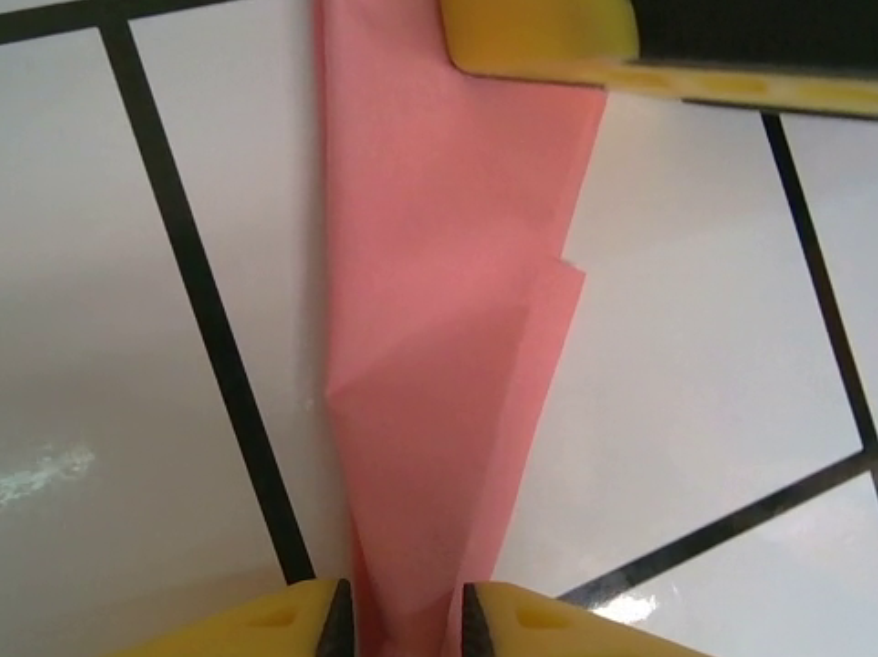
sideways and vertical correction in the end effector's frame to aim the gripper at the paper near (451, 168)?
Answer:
0.6 cm to the right; 4.9 cm up
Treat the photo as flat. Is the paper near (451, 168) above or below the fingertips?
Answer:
above
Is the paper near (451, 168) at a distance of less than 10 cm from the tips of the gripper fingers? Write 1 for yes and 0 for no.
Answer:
1
